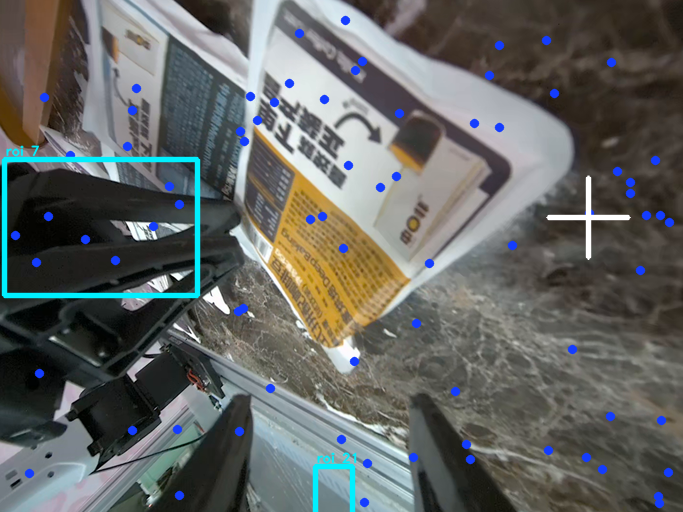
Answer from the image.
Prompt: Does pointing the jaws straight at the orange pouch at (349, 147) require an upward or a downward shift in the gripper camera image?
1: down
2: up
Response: 2

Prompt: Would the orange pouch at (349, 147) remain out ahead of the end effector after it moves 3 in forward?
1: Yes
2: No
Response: 2

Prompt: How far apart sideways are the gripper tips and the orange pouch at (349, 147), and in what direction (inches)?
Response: right by 0.2 in

